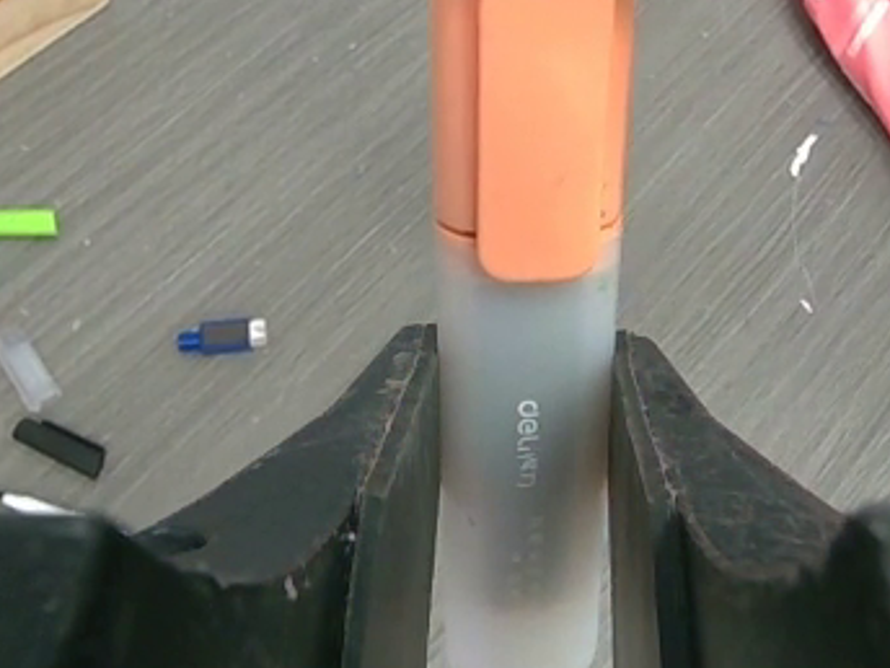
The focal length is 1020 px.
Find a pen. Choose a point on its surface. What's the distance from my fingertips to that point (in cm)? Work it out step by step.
Where the fingertips would meet: at (515, 350), depth ~ 14.9 cm
Pen: at (534, 16), depth ~ 11.0 cm
Ahead = object depth - fingertip depth = 11.0 - 14.9 = -3.9 cm
Right of the fingertips ~ 0.3 cm
Down from the fingertips ~ -4.1 cm
Distance = sqrt(ahead**2 + right**2 + down**2) = sqrt((-3.9)**2 + 0.3**2 + (-4.1)**2) = 5.7 cm
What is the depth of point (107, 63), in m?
0.532
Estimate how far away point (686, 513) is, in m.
0.080
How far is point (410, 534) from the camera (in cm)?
10.2
